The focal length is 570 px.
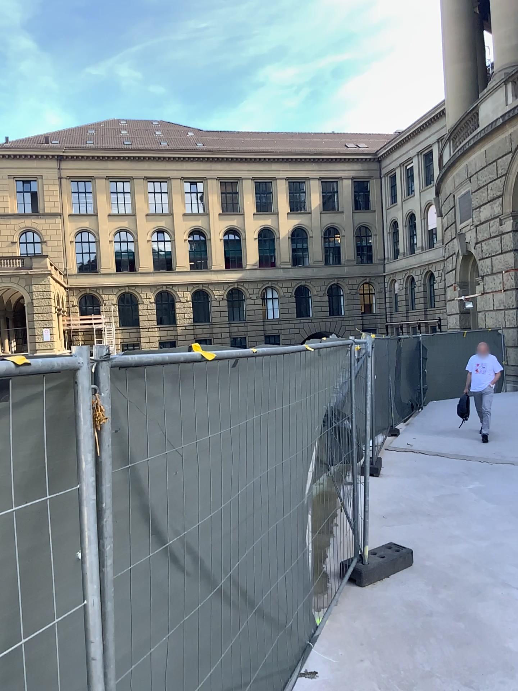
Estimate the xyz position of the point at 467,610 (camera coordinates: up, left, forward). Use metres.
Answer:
(-1.92, -1.47, 4.04)

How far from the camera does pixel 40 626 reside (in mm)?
1713

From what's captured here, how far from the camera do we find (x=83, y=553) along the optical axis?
4.81 feet

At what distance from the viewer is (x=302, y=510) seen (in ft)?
13.3

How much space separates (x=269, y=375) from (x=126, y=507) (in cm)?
115

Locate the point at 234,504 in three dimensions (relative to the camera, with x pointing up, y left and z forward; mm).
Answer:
(-884, 123, 3041)

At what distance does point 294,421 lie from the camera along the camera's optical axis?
382cm

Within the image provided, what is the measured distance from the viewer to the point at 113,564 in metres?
1.95

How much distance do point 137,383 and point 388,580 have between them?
3527 millimetres

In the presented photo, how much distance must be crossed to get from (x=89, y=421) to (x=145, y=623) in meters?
0.69

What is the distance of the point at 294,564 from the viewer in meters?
3.70

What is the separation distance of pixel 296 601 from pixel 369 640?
579mm

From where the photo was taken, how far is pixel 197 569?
234 centimetres

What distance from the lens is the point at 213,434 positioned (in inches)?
96.6

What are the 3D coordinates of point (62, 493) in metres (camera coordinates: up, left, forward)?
(-0.43, 0.54, 1.59)

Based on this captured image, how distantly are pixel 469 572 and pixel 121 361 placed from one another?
4008 mm

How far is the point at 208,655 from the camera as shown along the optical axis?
2578mm
